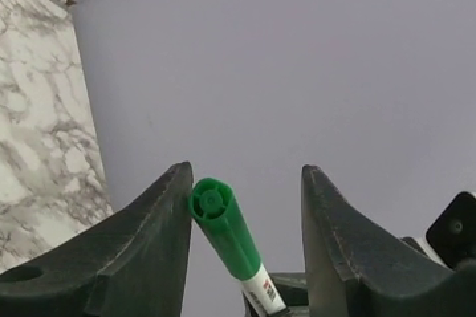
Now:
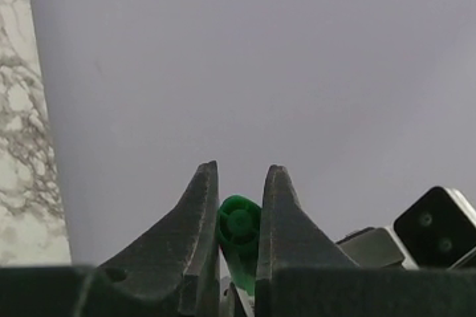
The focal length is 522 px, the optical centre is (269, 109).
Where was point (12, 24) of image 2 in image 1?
[66, 90]
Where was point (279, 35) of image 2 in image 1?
[321, 75]
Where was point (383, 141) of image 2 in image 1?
[439, 173]
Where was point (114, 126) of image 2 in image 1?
hidden
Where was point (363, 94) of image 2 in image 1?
[413, 127]
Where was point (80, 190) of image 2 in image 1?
hidden
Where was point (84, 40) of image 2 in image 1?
[134, 98]
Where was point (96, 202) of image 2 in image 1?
hidden
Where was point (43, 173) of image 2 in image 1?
hidden
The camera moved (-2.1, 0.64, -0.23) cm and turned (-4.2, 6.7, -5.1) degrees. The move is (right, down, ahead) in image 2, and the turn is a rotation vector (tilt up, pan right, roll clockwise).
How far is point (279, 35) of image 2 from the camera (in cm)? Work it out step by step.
Same point in image 1: (321, 75)
Lens distortion: small
Without the rotation = (321, 75) rotated by (4.2, -6.7, 5.1) degrees = (265, 39)
Shift in x = 265 - 279 = -14 px
Pixels from centre = 265 - 269 = -4 px
Depth = (focal length * move right - pixels from centre * move ahead) / shift = (522 * (-2.1) - (-4) * (-0.23)) / (-14) = (-1096.2 - 0.92) / (-14) = -1097.12 / (-14) = 78.4 cm
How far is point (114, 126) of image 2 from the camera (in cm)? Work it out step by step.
Same point in image 1: hidden, so can't triangulate
Depth by eye ~ 80.0 cm
